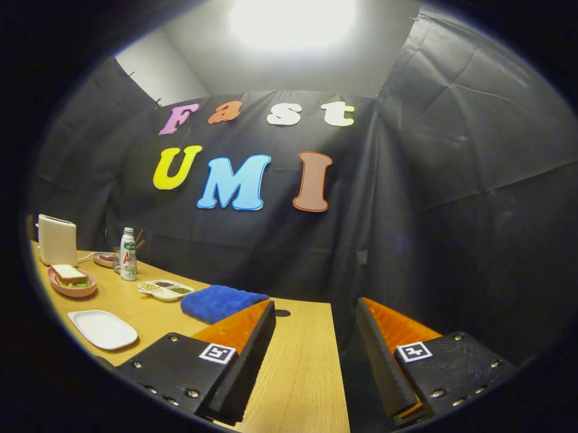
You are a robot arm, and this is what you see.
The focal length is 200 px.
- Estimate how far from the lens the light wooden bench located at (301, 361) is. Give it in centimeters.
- approx. 24.3 centimeters
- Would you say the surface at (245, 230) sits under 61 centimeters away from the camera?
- no
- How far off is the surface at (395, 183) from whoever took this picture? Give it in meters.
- approx. 0.739 meters
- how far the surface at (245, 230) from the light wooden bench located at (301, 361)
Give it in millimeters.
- approx. 686 millimeters
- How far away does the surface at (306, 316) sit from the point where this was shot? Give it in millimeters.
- approx. 455 millimeters
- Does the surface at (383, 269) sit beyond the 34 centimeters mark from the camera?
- yes
